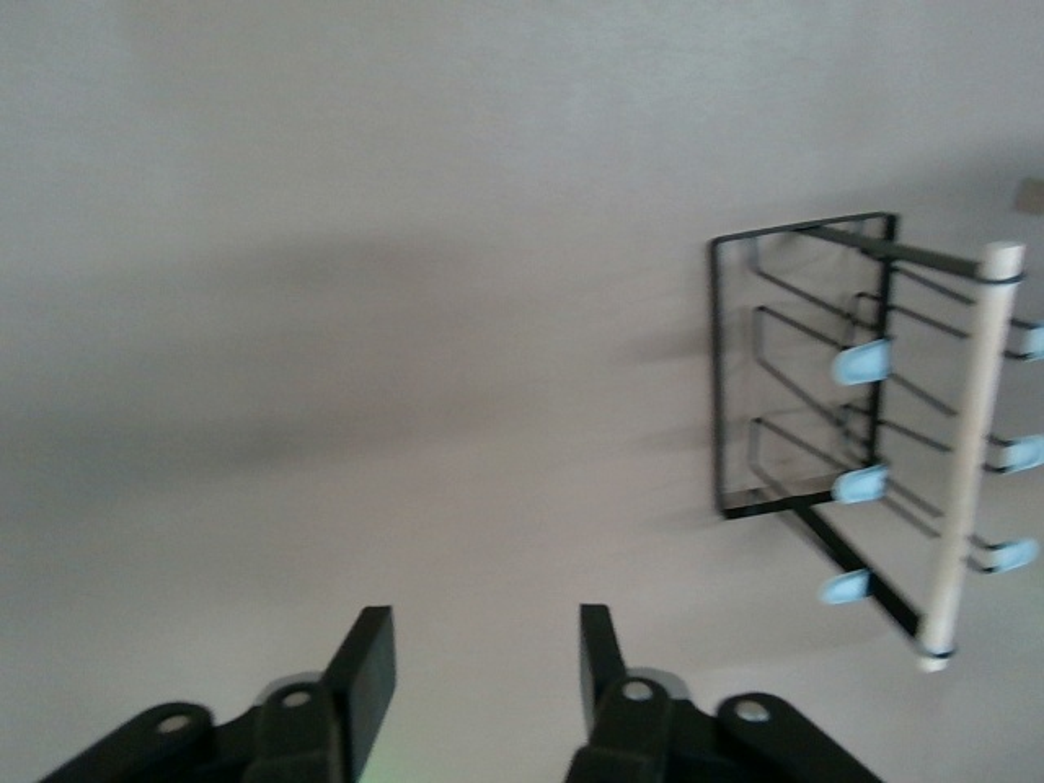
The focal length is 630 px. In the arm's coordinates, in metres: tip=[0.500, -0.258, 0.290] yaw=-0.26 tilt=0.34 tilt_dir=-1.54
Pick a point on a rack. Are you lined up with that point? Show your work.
Rack: pixel (849, 423)
Spot straight below the gripper: (466, 318)
Offset right in the image ≈ 0.296 m
Offset up in the image ≈ -0.100 m
Image right, in the arm's axes = (cos(yaw), sin(yaw)) = (cos(-0.26), sin(-0.26)) = (0.966, -0.257)
Image up, in the arm's axes = (-sin(yaw), cos(yaw)) = (0.257, 0.966)
Move = offset right × image right + offset up × image up = 0.296 × (0.966, -0.257) + (-0.100) × (0.257, 0.966) = (0.260, -0.173) m
Goal = tip + move = (0.500, -0.258) + (0.260, -0.173) = (0.760, -0.431) m
Distance to move = √(0.260² + (-0.173)²) = 0.312 m
Lined up (within 0.02 m)? 0.312 ≥ 0.02, so no
